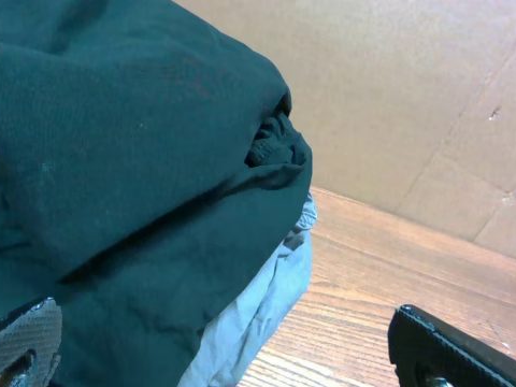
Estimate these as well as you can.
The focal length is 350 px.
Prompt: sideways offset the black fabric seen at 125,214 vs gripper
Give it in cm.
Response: The sideways correction needed to align the end effector with the black fabric seen at 125,214 is 4.1 centimetres left.

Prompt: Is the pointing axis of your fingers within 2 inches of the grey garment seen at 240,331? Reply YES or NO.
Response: NO

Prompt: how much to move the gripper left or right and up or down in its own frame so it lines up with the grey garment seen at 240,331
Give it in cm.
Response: In the gripper frame, pointing the fingers straight at the grey garment seen at 240,331 calls for a shift of 0.8 centimetres right and 9.4 centimetres down.

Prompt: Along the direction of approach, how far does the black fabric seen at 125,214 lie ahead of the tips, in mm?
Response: Projected onto the approach axis, the distance from the fingertips to the black fabric seen at 125,214 comes to 55 millimetres.

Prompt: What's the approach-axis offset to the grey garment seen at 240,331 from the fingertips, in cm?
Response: The approach-axis offset between the TCP and the grey garment seen at 240,331 is 8.1 centimetres.

